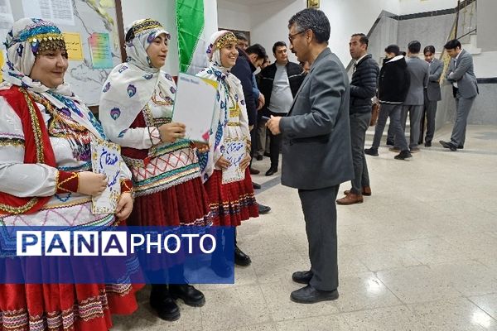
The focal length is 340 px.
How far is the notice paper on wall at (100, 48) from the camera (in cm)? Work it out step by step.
Edges: (97, 32), (102, 68)
Physical span ~ 24.6 cm
Span in the image = sqrt((102 - 97)**2 + (68 - 32)**2) = 36 px
Depth = focal length * physical span / span in the image = 340 * 24.6 / 36 = 232.3 cm
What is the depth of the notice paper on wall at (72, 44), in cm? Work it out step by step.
Edges: (70, 32), (77, 60)
Physical span ~ 18.1 cm
Span in the image = sqrt((77 - 70)**2 + (60 - 32)**2) = 29 px
Depth = focal length * physical span / span in the image = 340 * 18.1 / 29 = 212.2 cm
